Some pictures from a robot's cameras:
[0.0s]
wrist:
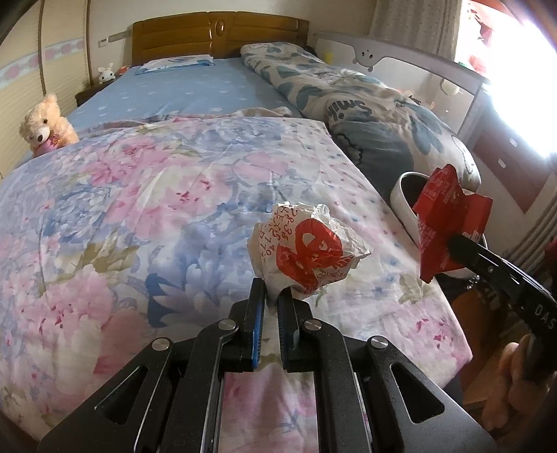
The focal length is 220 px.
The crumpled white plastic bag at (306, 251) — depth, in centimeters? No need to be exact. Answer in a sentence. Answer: I'd say 11 cm.
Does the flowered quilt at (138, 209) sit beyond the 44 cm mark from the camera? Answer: no
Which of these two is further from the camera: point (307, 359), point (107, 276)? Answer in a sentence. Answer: My answer is point (107, 276).
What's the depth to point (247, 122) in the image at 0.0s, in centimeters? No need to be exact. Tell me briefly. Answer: Close to 37 cm.
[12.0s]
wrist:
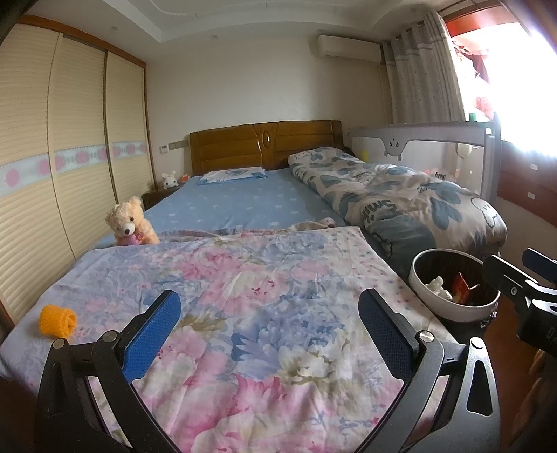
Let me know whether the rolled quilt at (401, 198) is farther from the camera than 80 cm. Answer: no
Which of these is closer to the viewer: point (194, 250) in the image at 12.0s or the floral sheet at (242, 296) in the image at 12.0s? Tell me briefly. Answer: The floral sheet at (242, 296) in the image at 12.0s.
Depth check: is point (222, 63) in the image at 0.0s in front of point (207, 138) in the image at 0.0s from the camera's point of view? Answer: no
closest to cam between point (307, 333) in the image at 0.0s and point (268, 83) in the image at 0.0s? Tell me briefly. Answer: Point (307, 333) in the image at 0.0s, I think.
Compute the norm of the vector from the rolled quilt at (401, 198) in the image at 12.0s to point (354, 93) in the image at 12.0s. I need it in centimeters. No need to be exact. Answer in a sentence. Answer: The distance is about 226 cm.
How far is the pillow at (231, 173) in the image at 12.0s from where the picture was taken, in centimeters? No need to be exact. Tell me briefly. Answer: 212 cm.
